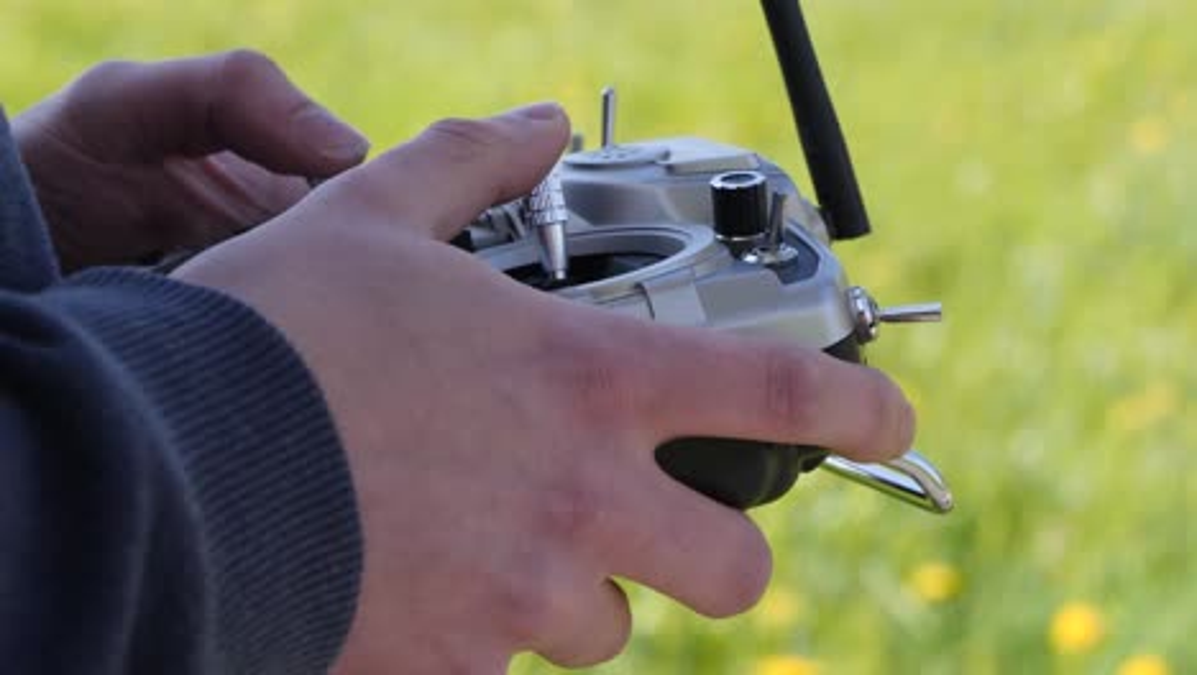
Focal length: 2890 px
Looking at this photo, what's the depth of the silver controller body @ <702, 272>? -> 27in
